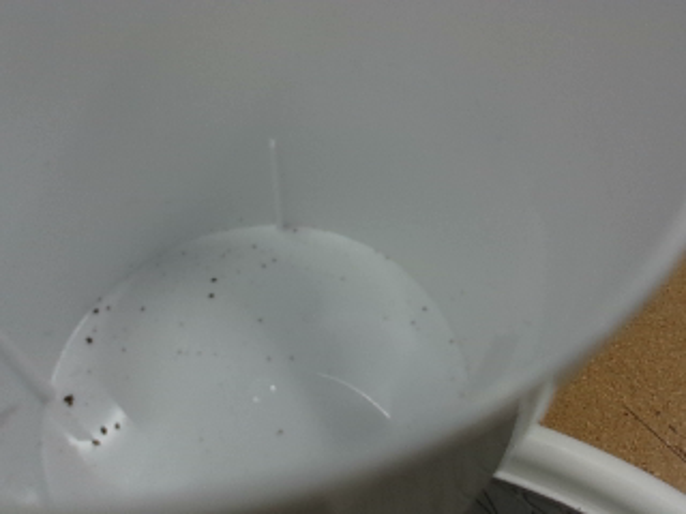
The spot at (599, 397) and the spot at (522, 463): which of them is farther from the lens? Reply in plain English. Comparing how far the spot at (599, 397) and the spot at (522, 463) are from the camera, the farther is the spot at (599, 397).
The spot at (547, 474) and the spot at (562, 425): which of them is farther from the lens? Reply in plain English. Comparing how far the spot at (547, 474) and the spot at (562, 425) are from the camera, the farther is the spot at (562, 425).
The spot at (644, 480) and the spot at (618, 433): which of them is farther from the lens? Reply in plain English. Comparing how far the spot at (644, 480) and the spot at (618, 433) are from the camera, the farther is the spot at (618, 433).
